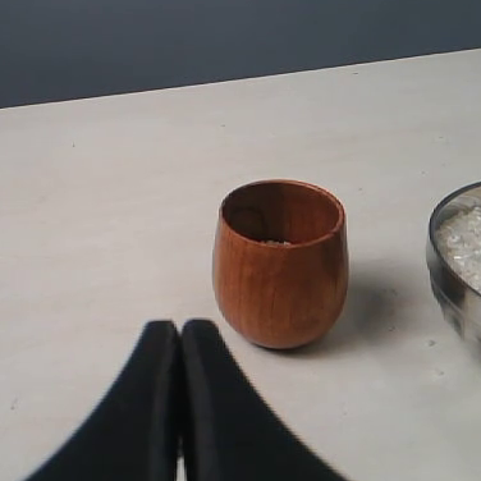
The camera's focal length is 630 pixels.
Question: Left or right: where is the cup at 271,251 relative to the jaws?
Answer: right

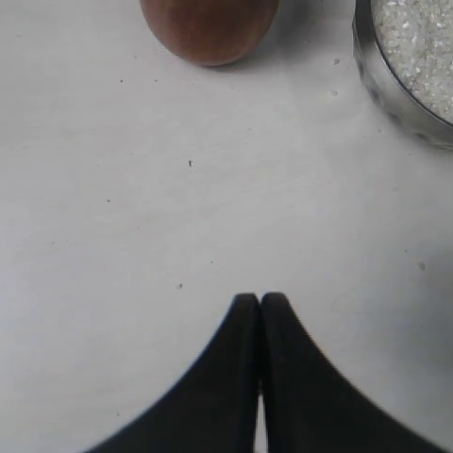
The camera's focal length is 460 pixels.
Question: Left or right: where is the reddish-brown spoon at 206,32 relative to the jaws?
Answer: left

